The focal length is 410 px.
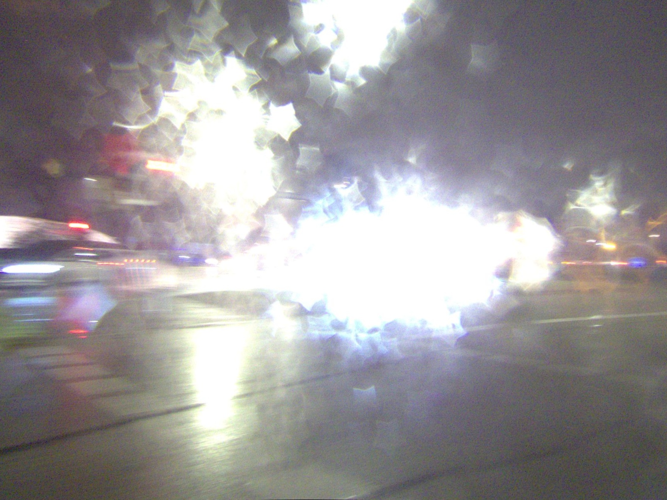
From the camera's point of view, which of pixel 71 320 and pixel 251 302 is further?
pixel 251 302

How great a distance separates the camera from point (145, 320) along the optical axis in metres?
7.72

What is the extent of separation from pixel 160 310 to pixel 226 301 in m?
1.79

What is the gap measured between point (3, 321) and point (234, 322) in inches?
160

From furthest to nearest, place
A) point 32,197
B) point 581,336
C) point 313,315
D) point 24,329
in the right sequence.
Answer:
point 32,197 → point 313,315 → point 581,336 → point 24,329

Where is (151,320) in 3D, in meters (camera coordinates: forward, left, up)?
(7.82, 3.56, -1.32)

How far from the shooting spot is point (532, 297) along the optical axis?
1242 centimetres

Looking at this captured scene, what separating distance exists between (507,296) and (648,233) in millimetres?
18156

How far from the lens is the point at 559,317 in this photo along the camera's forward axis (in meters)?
8.89

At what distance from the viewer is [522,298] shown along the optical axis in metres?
12.4

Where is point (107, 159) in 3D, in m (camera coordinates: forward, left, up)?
(10.09, 5.71, 2.19)

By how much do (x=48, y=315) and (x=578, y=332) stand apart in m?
10.1

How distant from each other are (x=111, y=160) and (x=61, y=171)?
62.9 m

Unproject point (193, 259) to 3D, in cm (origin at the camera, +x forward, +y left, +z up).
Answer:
(4234, 1479, -97)

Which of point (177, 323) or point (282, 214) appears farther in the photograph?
point (282, 214)

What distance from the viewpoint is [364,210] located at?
255 ft

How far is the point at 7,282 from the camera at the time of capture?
18.2 meters

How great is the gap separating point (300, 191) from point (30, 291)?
33.4 feet

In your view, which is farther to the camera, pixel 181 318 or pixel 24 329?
pixel 181 318

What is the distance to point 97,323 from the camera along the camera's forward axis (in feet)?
24.2

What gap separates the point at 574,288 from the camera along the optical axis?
15206 mm

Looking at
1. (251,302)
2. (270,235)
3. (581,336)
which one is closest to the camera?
(581,336)

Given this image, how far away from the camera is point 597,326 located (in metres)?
8.10
